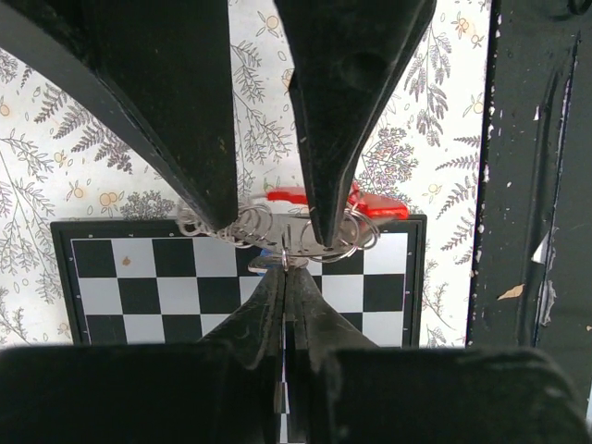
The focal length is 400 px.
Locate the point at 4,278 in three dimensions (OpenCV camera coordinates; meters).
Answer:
(-0.277, 0.054, 0.373)

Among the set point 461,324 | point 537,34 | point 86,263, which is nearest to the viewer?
point 537,34

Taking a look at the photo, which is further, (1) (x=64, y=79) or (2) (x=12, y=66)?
(2) (x=12, y=66)

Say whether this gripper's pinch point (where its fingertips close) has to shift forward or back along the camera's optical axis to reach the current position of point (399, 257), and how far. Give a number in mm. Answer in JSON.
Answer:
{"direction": "forward", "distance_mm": 186}

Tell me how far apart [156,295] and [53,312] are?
0.388ft

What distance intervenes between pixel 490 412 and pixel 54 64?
0.279 feet

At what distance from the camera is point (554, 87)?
0.32 meters

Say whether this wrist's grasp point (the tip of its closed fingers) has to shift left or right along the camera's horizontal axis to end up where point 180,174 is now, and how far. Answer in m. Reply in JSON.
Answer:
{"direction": "left", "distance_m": 0.029}

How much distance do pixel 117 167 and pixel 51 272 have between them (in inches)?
4.87

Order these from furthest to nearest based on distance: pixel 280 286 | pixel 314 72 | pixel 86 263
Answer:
pixel 86 263
pixel 280 286
pixel 314 72

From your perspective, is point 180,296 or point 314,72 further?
point 180,296

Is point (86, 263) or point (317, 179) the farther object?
point (86, 263)

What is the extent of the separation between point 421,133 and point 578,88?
12.6 cm

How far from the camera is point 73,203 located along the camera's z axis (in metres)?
0.35

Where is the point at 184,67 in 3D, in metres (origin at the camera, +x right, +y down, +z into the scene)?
(-0.027, -0.038, 0.097)

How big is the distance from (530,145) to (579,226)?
86 mm

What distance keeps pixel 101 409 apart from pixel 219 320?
337 millimetres

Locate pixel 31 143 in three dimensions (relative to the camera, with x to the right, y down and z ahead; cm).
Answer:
(-22.7, -6.7, 34.0)

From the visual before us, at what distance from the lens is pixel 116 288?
1.146 feet

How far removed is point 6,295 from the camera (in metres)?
0.38

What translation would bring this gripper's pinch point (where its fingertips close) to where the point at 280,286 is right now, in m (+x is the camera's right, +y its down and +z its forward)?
(-0.003, -0.001, -0.032)

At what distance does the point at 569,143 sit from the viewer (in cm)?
32.4

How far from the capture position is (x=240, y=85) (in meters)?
0.32

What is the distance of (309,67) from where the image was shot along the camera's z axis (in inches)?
2.68

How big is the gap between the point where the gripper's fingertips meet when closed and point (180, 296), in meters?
0.23

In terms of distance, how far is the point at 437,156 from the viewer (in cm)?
33.3

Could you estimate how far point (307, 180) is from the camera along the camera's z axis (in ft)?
0.33
